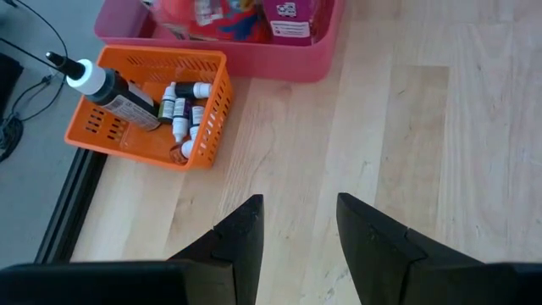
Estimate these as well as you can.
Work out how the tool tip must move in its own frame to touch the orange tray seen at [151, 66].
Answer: Left by 14.3 centimeters, up by 4.5 centimeters, forward by 21.4 centimeters
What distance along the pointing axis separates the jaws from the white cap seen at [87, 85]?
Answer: 13.8 centimeters
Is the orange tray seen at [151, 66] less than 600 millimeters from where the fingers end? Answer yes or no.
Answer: Yes
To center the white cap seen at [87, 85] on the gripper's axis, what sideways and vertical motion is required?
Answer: Left by 16.7 centimeters, up by 3.3 centimeters
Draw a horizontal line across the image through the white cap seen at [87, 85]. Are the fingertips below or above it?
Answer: Below
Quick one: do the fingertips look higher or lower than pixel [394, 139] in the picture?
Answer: Lower
